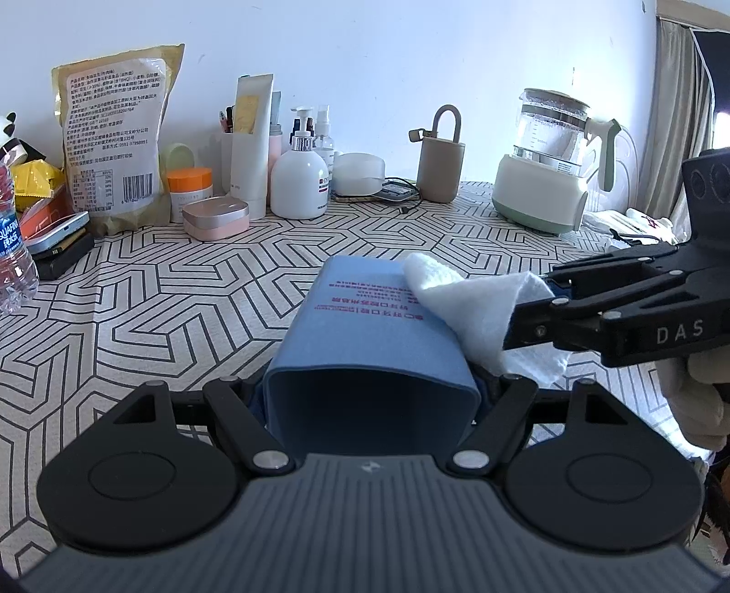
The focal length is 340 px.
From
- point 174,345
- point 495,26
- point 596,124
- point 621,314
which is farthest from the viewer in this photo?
point 495,26

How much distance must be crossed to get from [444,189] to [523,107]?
0.203m

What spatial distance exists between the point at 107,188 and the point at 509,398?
0.423 m

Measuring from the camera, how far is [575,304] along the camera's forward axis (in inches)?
4.51

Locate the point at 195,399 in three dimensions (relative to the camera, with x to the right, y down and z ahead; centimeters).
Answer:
(-4.8, 3.2, 8.3)

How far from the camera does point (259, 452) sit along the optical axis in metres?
0.061

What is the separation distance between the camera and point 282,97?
494 mm

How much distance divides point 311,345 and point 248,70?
518 millimetres

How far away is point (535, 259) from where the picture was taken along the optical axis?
0.401 m

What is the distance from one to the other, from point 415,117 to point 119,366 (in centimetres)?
67.8

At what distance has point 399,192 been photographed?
519mm

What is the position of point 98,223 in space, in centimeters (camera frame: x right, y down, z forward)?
(-31.9, -7.1, 30.5)

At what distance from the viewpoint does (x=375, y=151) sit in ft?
2.099

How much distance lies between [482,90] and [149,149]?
744mm

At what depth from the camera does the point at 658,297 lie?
90 millimetres

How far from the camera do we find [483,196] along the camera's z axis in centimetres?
67.3

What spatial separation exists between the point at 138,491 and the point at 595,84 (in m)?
1.633

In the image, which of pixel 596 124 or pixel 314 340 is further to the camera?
pixel 596 124

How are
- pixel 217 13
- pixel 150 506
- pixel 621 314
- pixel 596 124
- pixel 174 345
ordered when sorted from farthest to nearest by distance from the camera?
pixel 596 124
pixel 217 13
pixel 174 345
pixel 621 314
pixel 150 506

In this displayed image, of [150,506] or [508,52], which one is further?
[508,52]

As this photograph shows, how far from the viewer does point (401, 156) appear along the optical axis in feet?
2.221

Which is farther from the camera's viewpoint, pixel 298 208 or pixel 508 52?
pixel 508 52

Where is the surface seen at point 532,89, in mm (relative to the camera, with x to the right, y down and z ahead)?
(263, -312, 437)
